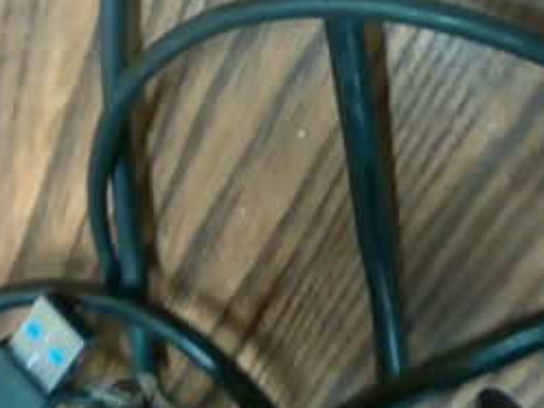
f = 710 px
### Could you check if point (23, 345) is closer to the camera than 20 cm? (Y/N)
Y

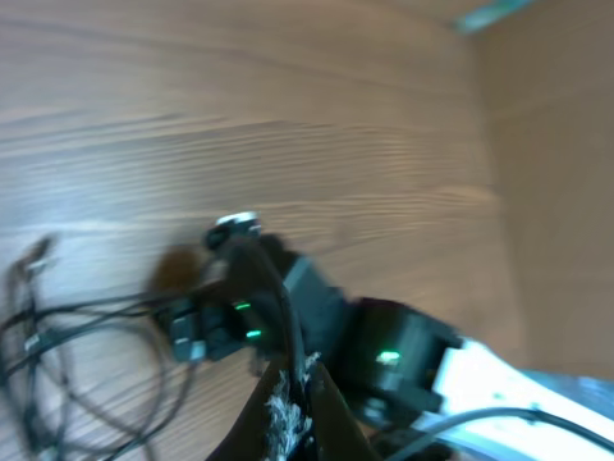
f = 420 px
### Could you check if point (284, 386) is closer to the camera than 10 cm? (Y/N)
Y

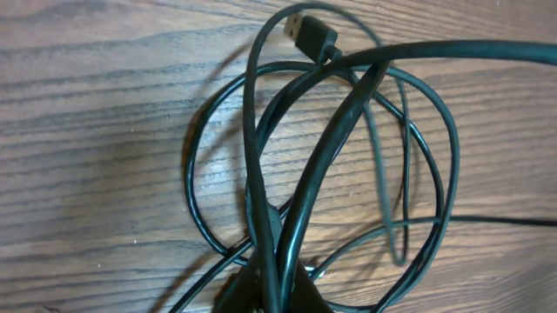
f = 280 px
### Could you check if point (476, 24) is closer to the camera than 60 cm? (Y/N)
Y

